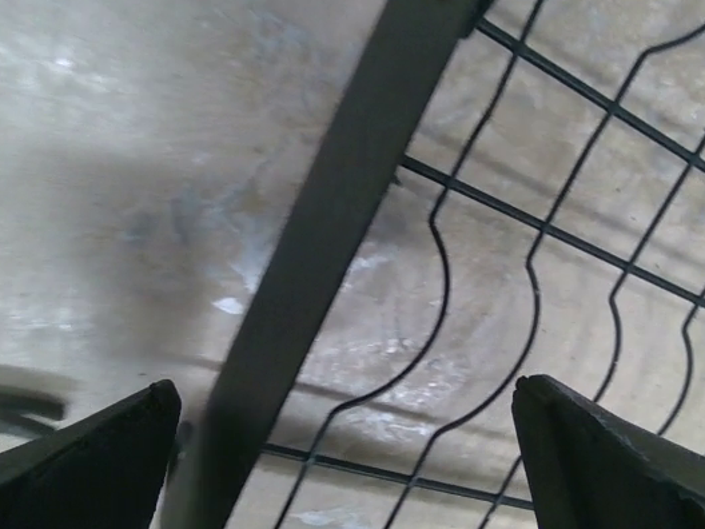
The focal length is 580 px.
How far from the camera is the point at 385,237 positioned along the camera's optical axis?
178 mm

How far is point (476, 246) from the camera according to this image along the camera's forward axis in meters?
0.19

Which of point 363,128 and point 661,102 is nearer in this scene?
point 363,128

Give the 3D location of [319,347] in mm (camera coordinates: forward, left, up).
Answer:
(184, 10, -27)

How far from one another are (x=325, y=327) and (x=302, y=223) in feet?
0.12

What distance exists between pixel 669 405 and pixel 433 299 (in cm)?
12.8

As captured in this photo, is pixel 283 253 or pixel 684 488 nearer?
pixel 684 488

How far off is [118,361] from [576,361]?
160 millimetres

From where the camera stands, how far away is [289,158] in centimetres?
16.3

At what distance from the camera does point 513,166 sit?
18.0 centimetres

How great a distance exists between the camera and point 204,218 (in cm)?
16.3

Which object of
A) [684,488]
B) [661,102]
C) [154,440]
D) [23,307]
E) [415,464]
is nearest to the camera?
[684,488]

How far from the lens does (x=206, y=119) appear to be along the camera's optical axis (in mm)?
154

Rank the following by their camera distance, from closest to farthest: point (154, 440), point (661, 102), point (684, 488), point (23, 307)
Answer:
point (684, 488)
point (154, 440)
point (23, 307)
point (661, 102)

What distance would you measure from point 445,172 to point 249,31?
6.8 cm

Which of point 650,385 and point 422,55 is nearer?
point 422,55

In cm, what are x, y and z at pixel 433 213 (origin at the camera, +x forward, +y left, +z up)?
(17.9, -2.5, 1.6)

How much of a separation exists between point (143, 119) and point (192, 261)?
1.56 inches

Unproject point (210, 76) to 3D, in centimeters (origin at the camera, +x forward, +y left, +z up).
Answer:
(15.1, 3.6, 4.8)

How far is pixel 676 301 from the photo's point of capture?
0.22 metres

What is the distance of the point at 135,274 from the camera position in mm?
163

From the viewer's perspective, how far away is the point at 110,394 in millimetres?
172

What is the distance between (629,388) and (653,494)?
161 mm
